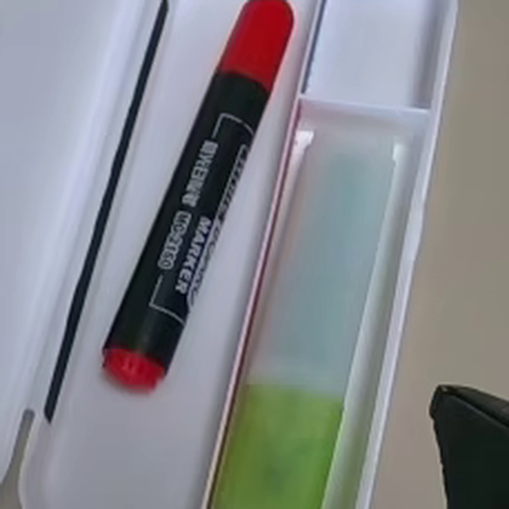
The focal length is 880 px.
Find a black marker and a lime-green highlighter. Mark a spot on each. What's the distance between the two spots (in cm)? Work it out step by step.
Black marker: pixel (152, 321), depth ≈ 22.9 cm
Lime-green highlighter: pixel (285, 427), depth ≈ 21.6 cm
Gap in the image plane ≈ 4.2 cm
Depth gap = 22.9 − 21.6 = 1.3 cm
Distance = √(gap in the image plane² + depth gap²) = √(4.2² + 1.3²) = 4.4 cm
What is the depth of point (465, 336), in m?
0.230
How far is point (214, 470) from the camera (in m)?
0.223
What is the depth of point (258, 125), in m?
0.254
